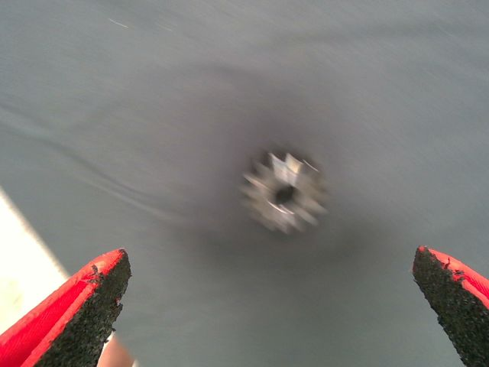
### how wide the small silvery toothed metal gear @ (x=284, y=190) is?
Width-wise, the small silvery toothed metal gear @ (x=284, y=190) comes in at 4.7 centimeters.

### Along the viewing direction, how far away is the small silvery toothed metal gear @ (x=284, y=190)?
The small silvery toothed metal gear @ (x=284, y=190) is at a depth of 17.2 centimeters.

